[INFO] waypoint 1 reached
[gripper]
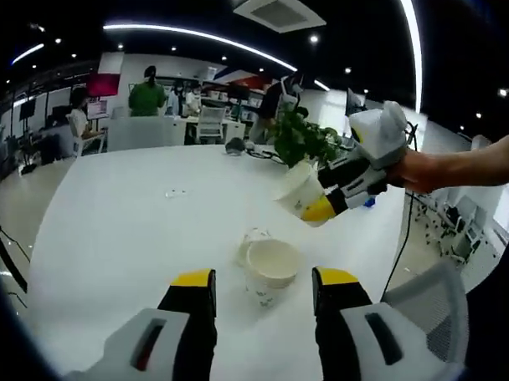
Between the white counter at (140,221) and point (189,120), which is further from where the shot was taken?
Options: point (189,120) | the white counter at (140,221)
point (189,120)
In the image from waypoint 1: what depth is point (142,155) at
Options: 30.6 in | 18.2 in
30.6 in
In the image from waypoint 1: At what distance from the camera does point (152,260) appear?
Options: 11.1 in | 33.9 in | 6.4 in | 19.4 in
11.1 in
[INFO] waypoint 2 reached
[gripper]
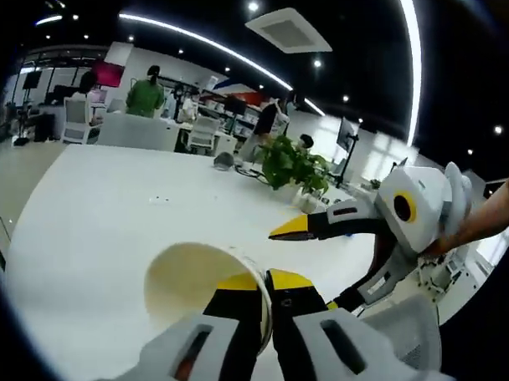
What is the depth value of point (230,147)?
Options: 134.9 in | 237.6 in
134.9 in
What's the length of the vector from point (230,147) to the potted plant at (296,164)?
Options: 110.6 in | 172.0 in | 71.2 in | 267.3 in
110.6 in
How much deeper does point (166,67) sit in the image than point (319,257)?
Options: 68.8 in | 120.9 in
120.9 in
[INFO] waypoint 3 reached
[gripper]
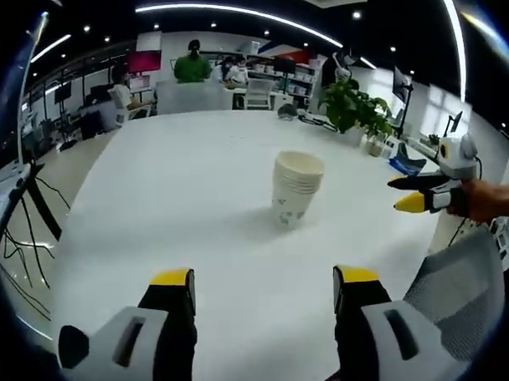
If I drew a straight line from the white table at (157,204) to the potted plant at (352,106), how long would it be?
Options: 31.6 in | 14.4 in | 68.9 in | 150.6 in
31.6 in
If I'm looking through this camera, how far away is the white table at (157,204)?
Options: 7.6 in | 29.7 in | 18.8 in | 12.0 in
12.0 in
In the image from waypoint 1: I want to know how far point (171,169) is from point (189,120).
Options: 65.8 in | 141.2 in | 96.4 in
96.4 in
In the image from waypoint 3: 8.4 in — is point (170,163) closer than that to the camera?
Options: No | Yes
No
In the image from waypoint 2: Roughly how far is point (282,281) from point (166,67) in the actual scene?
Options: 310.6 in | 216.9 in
216.9 in
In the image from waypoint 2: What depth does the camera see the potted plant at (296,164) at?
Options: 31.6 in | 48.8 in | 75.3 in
31.6 in
